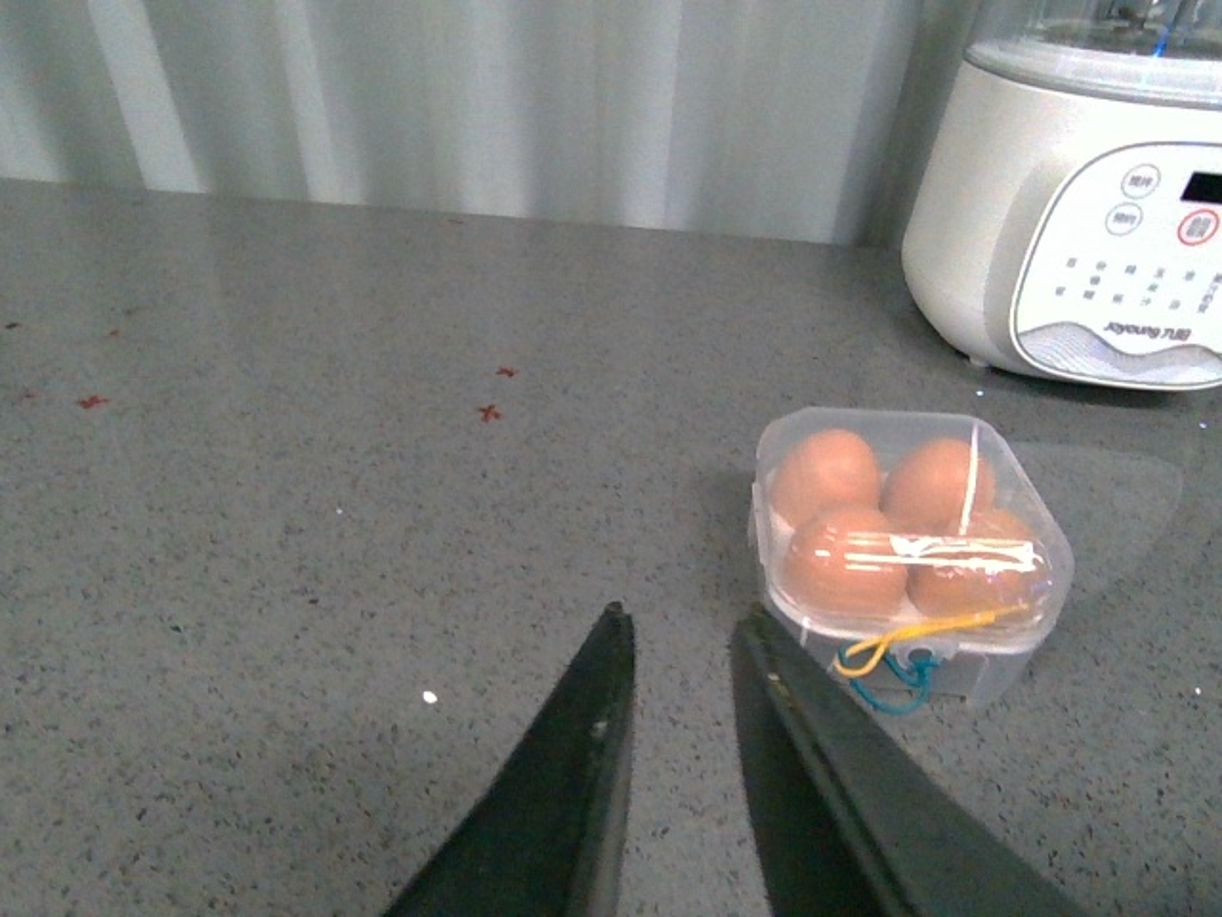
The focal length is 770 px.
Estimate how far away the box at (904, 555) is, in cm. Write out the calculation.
True span ≈ 10.2 cm
Endpoints: (757, 547), (1071, 565)
Apparent span = √((1071 - 757)² + (565 - 547)²) = 315 px
Depth = focal length · true span / apparent span = 770 · 10.2 / 315 = 24.9 cm
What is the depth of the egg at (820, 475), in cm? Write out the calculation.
True span ≈ 4.3 cm
Endpoints: (771, 489), (878, 460)
Apparent span = √((878 - 771)² + (489 - 460)²) = 111 px
Depth = focal length · true span / apparent span = 770 · 4.3 / 111 = 29.8 cm
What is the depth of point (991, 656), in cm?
26.0
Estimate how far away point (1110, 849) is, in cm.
23.3
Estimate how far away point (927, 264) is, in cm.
50.7
